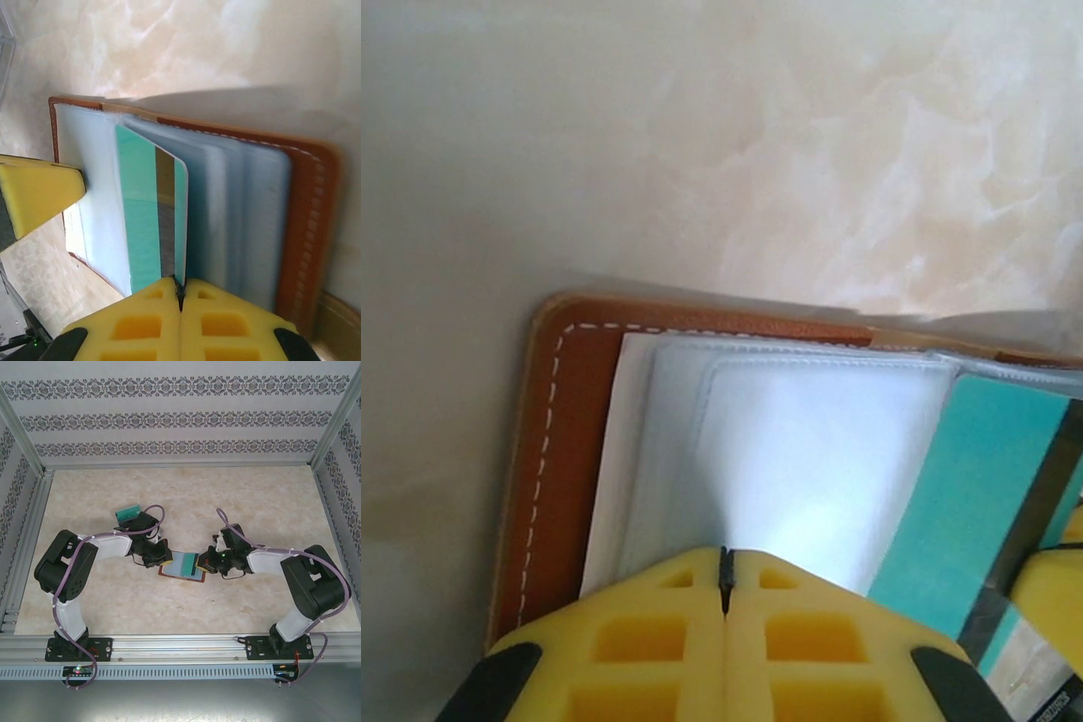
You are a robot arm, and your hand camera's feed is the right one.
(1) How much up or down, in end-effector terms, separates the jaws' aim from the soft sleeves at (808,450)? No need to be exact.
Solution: up by 18 mm
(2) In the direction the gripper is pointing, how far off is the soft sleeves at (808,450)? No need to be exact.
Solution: 10 mm
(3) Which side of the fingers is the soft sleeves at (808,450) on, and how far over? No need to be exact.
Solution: right by 13 mm
